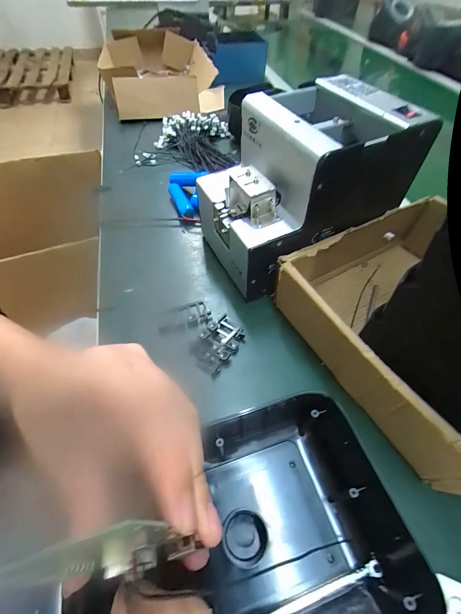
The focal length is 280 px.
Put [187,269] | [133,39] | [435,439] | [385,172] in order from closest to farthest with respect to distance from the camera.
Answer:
[435,439] → [385,172] → [187,269] → [133,39]

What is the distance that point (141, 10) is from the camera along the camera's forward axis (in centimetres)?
122.3

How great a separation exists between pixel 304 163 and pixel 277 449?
0.729 ft

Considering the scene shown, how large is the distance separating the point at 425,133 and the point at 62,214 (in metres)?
1.079

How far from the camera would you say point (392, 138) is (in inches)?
8.68

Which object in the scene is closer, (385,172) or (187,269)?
(385,172)

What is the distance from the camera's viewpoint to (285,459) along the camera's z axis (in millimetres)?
213

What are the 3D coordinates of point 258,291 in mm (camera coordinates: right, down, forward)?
(29, -16, 294)

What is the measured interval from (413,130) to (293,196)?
0.101m

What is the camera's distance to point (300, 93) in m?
0.284

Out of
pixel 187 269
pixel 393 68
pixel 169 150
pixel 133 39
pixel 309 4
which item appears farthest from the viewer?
pixel 309 4

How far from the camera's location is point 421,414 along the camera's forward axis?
0.173m

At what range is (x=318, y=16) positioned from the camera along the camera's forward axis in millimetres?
1168

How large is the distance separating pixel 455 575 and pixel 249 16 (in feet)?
8.559

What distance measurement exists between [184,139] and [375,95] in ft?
1.093

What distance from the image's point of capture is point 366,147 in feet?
0.707

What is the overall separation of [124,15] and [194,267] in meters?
1.692

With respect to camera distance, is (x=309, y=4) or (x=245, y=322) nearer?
(x=245, y=322)

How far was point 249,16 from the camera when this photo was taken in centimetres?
182.3

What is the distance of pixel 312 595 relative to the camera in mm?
162

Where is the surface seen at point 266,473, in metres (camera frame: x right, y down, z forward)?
(0.026, 0.122, 0.207)

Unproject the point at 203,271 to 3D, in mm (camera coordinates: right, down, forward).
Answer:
(-32, -42, 334)

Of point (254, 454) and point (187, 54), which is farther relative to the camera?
point (187, 54)
